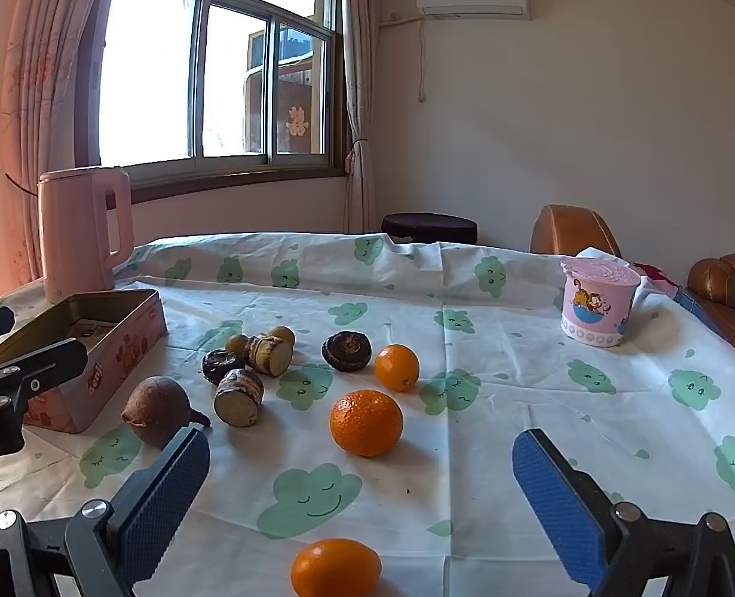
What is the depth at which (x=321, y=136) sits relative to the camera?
7.516 ft

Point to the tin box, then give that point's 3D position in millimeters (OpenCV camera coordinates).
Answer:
(116,355), at (-224, 47, 270)

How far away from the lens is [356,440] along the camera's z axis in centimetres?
20.6

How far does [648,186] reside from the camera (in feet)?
6.115

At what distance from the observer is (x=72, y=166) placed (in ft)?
2.909

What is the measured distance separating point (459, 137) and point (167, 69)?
6.216ft

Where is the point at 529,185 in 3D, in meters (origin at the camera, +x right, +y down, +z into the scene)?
(1.103, -0.784, 2.250)

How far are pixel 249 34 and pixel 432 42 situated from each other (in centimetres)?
133.7

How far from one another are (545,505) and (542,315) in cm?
40.4

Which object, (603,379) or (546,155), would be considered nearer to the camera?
(603,379)

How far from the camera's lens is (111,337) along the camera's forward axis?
0.868 feet

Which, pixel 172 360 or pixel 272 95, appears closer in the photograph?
pixel 172 360

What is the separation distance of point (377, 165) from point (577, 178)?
4.741ft

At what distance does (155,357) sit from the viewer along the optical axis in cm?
31.9

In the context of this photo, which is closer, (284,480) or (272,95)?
(284,480)

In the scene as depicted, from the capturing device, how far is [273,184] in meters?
1.867

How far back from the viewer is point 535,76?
1974 millimetres

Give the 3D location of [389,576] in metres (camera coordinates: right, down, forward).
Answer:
(0.011, 0.130, 0.136)
